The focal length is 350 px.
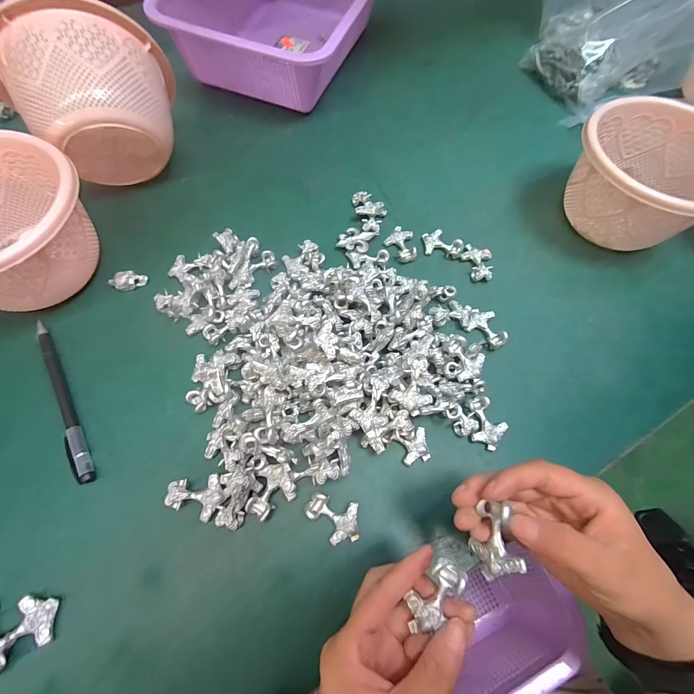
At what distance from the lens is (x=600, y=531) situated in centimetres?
18.2

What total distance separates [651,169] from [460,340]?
0.310 m

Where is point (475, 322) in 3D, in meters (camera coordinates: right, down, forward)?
(0.120, -0.023, 0.322)

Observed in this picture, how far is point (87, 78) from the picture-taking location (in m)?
0.287

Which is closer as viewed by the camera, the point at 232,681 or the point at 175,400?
the point at 232,681

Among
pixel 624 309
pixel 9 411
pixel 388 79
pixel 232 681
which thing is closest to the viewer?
pixel 232 681

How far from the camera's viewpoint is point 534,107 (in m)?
0.466

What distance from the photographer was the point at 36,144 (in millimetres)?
281

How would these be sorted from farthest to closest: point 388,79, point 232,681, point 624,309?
1. point 388,79
2. point 624,309
3. point 232,681

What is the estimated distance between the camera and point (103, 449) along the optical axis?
27.2 centimetres

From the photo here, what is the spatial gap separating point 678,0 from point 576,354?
48.3cm

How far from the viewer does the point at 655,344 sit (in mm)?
324

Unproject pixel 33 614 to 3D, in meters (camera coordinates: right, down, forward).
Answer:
(-0.195, 0.167, 0.217)

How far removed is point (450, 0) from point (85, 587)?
89.3 cm

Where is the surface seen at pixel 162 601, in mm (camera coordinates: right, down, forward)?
(-123, 169, 230)

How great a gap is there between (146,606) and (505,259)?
414 mm

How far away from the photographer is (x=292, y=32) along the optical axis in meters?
0.526

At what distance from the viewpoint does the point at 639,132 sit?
0.352m

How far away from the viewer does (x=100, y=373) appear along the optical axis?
0.965 feet

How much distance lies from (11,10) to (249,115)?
8.70 inches

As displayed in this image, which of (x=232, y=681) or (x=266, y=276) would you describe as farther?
(x=266, y=276)

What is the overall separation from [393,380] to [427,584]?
0.130m

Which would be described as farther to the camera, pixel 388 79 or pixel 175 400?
pixel 388 79
